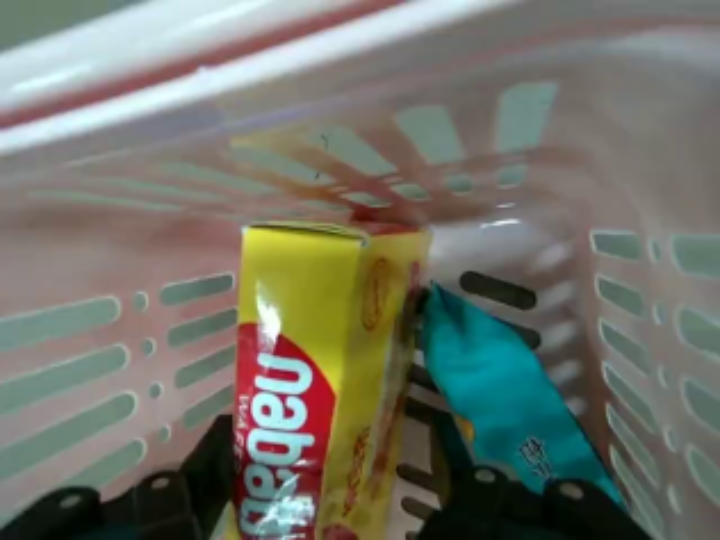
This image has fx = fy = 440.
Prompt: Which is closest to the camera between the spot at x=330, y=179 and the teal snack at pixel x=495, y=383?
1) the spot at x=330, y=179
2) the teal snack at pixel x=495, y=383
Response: 1

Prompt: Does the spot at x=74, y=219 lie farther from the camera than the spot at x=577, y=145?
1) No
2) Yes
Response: 2

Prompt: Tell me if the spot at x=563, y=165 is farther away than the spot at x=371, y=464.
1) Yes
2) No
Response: 2

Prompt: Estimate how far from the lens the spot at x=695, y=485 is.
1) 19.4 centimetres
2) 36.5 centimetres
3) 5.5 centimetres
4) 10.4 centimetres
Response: 4

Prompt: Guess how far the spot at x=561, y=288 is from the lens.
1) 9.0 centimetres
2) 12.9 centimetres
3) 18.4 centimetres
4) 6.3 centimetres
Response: 3

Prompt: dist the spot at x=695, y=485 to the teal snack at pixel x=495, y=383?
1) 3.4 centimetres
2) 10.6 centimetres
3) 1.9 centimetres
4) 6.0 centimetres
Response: 4

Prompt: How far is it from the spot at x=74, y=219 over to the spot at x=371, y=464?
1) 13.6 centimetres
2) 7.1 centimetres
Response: 1

